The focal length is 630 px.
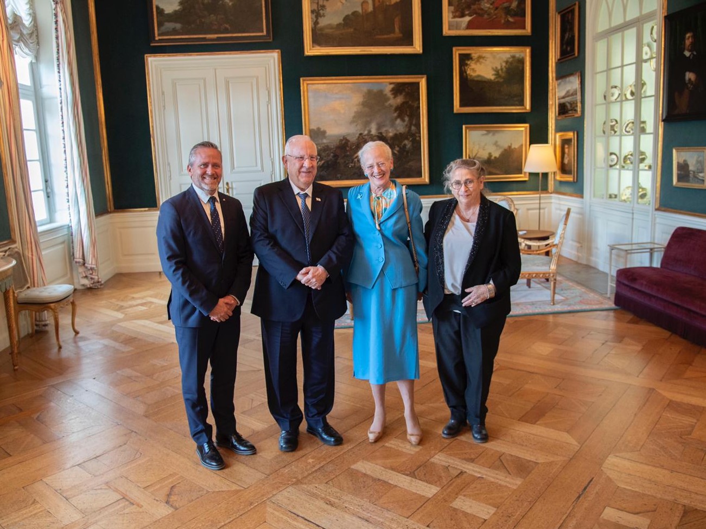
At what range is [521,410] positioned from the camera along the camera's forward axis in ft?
12.7

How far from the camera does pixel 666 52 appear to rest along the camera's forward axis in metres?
6.38

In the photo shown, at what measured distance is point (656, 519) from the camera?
2.68m

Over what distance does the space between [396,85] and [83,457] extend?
6926 millimetres

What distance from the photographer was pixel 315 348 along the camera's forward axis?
340cm

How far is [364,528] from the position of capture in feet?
8.77

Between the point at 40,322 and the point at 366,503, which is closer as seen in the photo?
the point at 366,503

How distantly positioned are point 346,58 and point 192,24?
217 centimetres

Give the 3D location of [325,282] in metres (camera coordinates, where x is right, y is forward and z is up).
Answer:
(-0.14, 3.29, -0.09)

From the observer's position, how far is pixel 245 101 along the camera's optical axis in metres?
8.92

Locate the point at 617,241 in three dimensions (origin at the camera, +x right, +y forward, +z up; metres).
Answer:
(3.27, 7.76, 0.29)

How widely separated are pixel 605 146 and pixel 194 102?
559 cm

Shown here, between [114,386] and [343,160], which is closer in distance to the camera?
[114,386]

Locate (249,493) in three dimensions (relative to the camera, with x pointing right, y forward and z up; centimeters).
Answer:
(-49, 298, -109)

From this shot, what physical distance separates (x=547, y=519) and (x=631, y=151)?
19.1ft

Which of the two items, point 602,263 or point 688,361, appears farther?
point 602,263

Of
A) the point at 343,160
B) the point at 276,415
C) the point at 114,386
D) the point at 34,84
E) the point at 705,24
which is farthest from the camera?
the point at 343,160

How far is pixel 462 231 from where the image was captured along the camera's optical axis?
3266 mm

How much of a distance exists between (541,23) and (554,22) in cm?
18

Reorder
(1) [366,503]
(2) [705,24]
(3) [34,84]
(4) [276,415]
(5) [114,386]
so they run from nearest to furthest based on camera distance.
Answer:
(1) [366,503] < (4) [276,415] < (5) [114,386] < (2) [705,24] < (3) [34,84]

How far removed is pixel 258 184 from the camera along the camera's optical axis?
9016mm

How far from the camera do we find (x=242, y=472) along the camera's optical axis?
319 centimetres

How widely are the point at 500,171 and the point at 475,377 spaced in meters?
6.42
